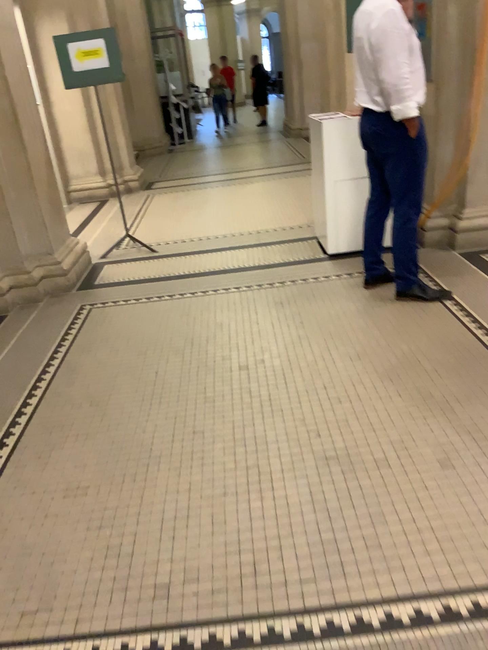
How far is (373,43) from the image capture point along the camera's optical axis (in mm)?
2701

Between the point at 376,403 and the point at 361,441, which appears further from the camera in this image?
the point at 376,403

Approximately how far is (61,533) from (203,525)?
500mm

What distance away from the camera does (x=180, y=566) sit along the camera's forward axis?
1.70m

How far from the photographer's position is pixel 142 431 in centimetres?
239

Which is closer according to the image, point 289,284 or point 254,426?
point 254,426

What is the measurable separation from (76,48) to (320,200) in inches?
91.1

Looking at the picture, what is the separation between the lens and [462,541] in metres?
1.66

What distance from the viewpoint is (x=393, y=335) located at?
295 cm

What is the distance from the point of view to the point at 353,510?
184 cm

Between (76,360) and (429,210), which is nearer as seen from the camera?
(76,360)

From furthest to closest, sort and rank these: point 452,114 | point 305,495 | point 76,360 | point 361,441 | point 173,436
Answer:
point 452,114
point 76,360
point 173,436
point 361,441
point 305,495

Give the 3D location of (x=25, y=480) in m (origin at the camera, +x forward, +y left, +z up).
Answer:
(2.17, 0.87, -0.65)

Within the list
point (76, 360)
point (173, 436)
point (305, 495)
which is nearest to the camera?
point (305, 495)

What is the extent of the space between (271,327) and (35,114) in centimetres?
234

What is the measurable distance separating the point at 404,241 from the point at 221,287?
4.48ft

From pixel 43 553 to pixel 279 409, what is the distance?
1114 mm

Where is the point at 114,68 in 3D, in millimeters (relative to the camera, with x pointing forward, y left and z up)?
(4516, 1070, 2079)

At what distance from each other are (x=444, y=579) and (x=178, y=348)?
1.92 m

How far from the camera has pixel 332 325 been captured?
124 inches

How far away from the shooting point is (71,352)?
3.19m

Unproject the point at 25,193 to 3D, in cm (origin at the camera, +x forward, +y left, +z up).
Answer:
(395, 158, 91)

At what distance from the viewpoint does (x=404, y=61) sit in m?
2.72
